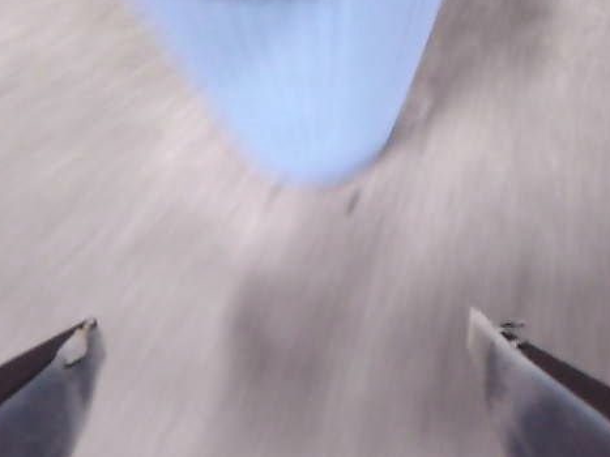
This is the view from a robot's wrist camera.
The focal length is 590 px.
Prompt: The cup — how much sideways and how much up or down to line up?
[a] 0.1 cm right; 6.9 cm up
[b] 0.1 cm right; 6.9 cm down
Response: a

